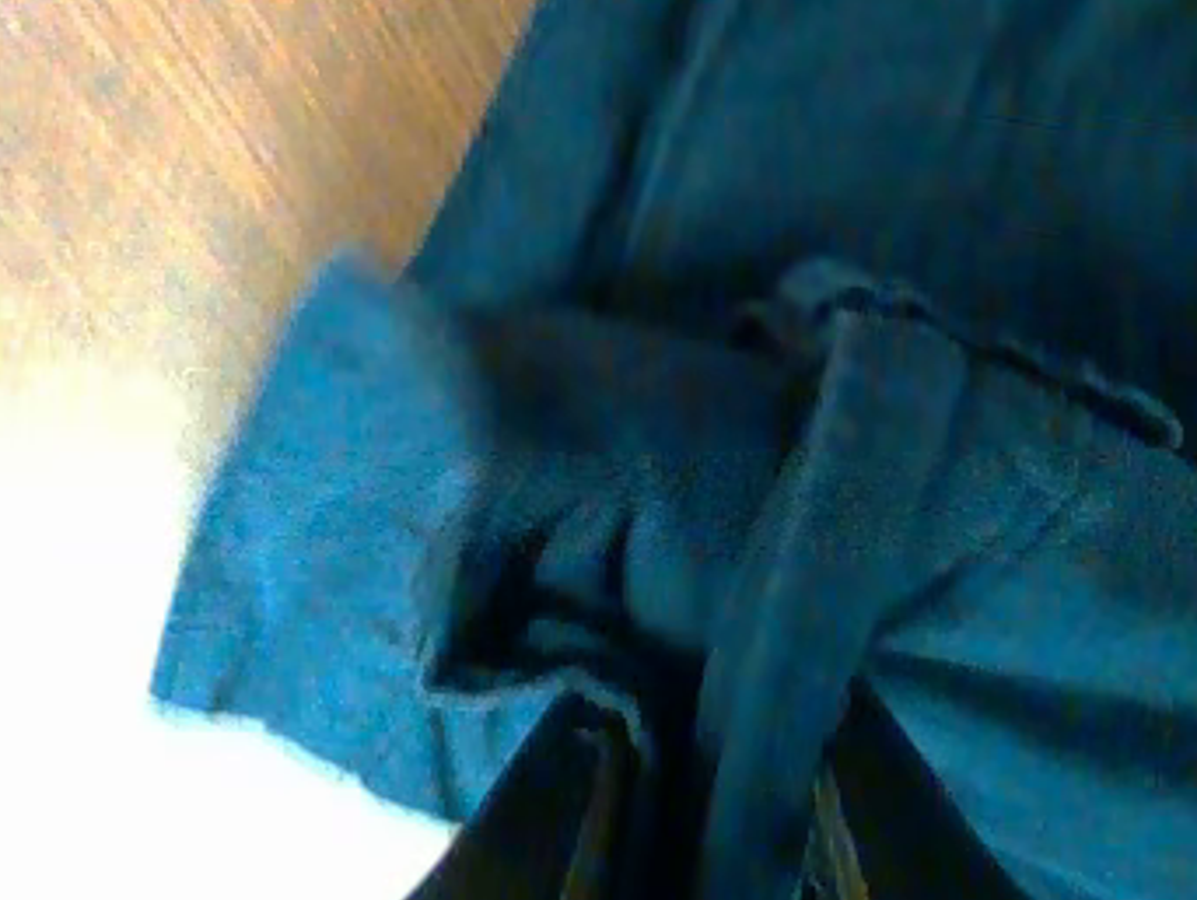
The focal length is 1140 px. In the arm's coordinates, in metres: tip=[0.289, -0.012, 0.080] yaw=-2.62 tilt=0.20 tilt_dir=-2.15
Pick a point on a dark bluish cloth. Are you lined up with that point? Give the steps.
Dark bluish cloth: at (1149, 1)
Spot straight below the gripper: (626, 336)
Offset right in the image ≈ 0.086 m
Offset up in the image ≈ 0.047 m
Image right, in the arm's axes = (cos(yaw), sin(yaw)) = (cos(-2.62), sin(-2.62)) = (-0.867, -0.498)
Image up, in the arm's axes = (-sin(yaw), cos(yaw)) = (0.498, -0.867)
Move = offset right × image right + offset up × image up = 0.086 × (-0.867, -0.498) + 0.047 × (0.498, -0.867) = (-0.051, -0.084) m
New position = tip + move = (0.289, -0.012) + (-0.051, -0.084) = (0.238, -0.096) m
Distance to move = √((-0.051)² + (-0.084)²) = 0.098 m
Lined up (within 0.02 m)? 0.098 ≥ 0.02, so no
